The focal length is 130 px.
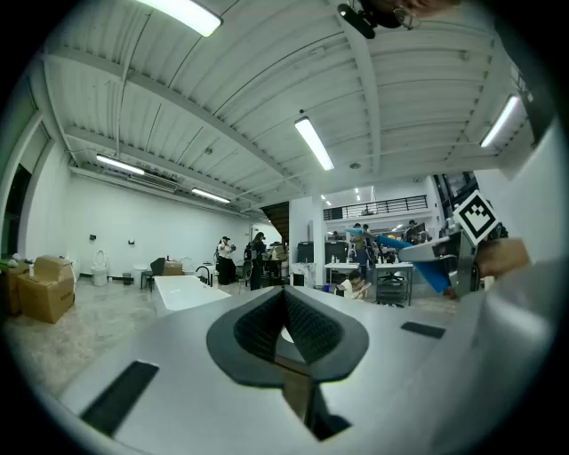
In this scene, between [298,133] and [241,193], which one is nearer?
[298,133]

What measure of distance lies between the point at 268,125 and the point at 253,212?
13.482 feet

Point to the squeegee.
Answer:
[433, 275]

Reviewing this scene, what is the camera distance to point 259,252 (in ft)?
10.076

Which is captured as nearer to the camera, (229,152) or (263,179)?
(229,152)

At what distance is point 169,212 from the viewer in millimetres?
3309

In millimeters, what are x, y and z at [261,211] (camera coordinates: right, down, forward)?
(-888, -506, 5616)

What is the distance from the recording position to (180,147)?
190.4 cm

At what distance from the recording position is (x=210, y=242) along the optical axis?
4.382 metres

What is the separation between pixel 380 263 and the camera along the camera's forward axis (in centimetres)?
237.4

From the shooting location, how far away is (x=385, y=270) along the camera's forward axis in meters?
2.066

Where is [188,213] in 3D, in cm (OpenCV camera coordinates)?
(-306.4, -29.7, 380.4)

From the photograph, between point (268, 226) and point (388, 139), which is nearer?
point (388, 139)

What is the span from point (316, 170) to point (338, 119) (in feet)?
3.854

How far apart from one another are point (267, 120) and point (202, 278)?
103.14 inches

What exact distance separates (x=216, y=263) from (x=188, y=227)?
4.908 feet

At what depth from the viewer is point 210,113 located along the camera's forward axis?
4.530 ft

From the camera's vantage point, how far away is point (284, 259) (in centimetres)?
396.6
